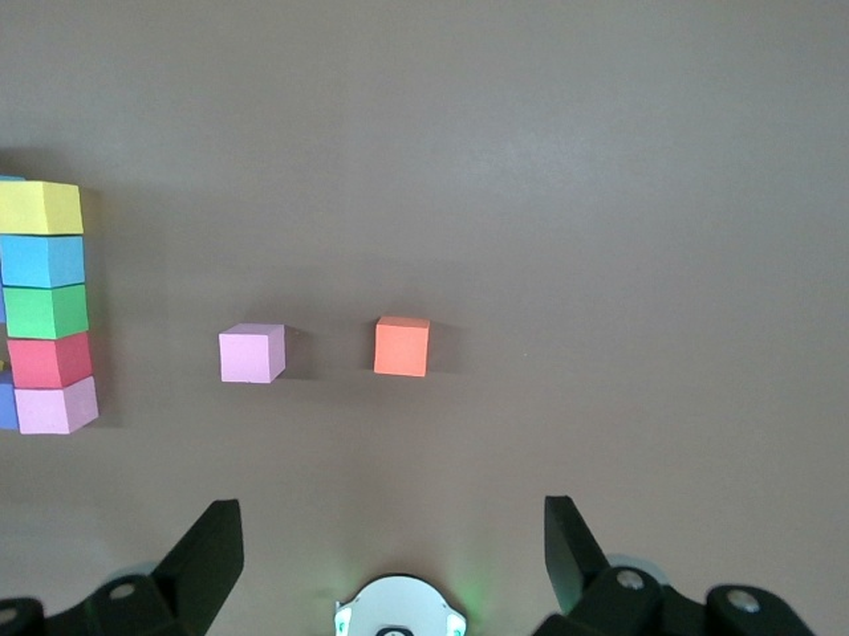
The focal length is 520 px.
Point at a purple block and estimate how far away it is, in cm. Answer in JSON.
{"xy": [252, 347], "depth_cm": 60.9}
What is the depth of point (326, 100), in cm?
61.4
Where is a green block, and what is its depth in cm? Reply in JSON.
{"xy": [45, 314], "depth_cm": 61.5}
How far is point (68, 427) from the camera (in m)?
0.64
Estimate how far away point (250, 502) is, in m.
0.72
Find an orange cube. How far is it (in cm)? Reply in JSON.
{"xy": [402, 337], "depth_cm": 60.7}
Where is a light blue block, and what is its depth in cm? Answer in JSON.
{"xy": [36, 261], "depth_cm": 60.2}
